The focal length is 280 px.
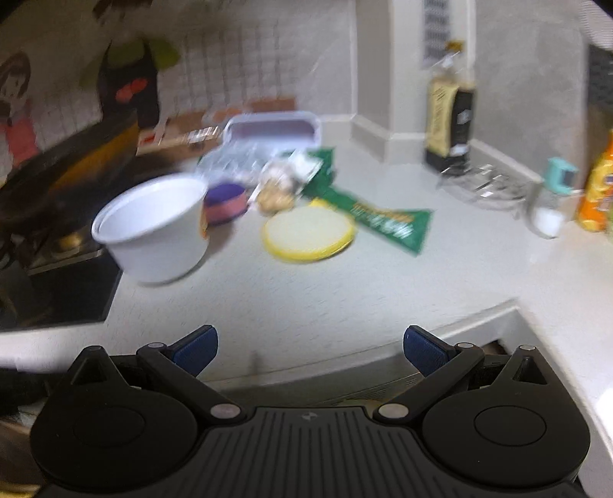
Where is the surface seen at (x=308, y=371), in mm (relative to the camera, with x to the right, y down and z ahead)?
(1, 86, 214)

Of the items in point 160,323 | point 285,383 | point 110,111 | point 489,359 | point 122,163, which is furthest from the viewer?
point 110,111

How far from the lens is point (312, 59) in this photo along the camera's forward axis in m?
0.55

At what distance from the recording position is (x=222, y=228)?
380mm

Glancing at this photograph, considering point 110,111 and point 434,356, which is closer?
point 434,356

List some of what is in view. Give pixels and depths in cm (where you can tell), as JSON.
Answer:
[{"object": "dark wok", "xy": [65, 169]}, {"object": "teal-capped shaker", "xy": [552, 199]}, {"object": "dark bottle", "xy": [450, 126], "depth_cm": 42.8}, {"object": "white bowl", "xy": [153, 234], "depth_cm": 24.5}, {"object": "small purple-pink cup", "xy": [224, 203], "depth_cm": 37.3}, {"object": "yellow round lid", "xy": [308, 232], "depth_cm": 33.6}]

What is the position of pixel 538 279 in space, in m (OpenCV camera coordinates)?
(0.286, 0.022, 0.270)

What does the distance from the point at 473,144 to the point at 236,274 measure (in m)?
0.53

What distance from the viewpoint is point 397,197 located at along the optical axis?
1.402ft

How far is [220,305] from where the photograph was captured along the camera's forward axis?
0.27m

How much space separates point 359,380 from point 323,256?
0.453ft

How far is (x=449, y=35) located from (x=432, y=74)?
10.4cm

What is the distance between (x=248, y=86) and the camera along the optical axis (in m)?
0.56

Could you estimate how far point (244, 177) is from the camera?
43.4cm

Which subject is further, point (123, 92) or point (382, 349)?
point (123, 92)

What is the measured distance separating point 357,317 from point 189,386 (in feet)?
0.67

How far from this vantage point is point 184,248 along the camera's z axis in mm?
284

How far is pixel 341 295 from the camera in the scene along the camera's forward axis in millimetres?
276
